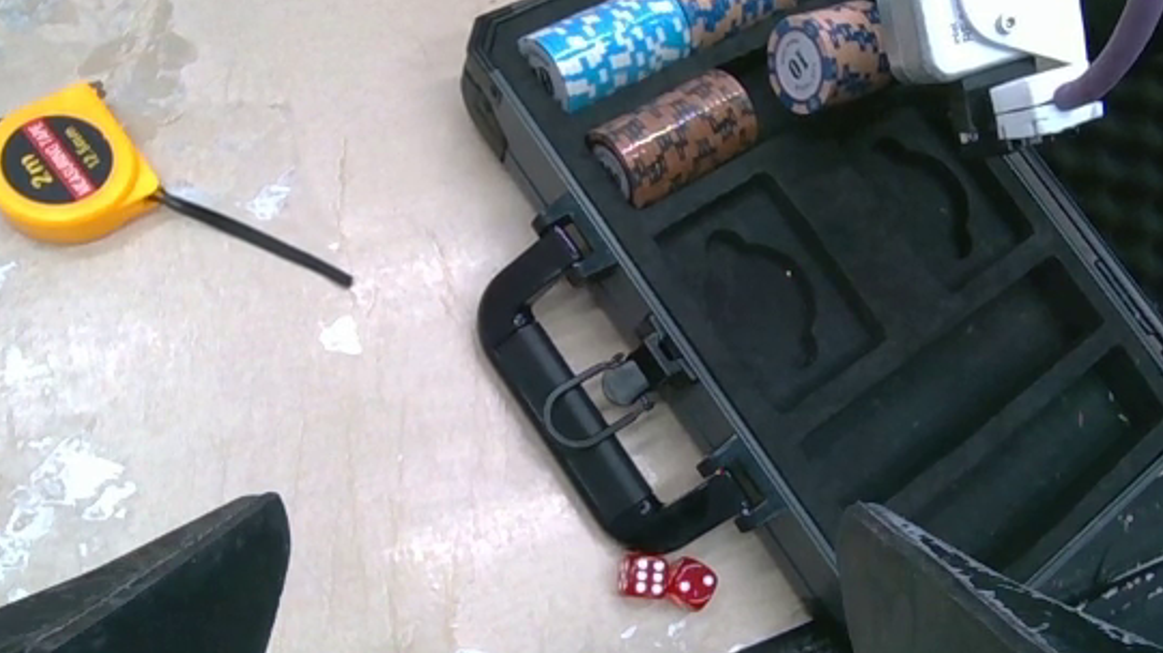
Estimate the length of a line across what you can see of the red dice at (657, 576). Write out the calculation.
Actual size ≈ 4.1 cm
Opposite edges: (620, 569), (714, 589)
Size in the image = √((714 - 620)² + (589 - 569)²) = 96 px
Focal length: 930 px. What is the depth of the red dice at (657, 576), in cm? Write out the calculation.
Depth = focal length · actual size / size in the image = 930 · 4.1 / 96 = 39.7 cm
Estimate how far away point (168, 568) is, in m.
0.11
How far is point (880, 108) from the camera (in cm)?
45.1
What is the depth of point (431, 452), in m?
0.39
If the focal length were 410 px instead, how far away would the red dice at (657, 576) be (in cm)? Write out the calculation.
Depth = focal length · actual size / size in the image = 410 · 4.1 / 96 = 17.5 cm
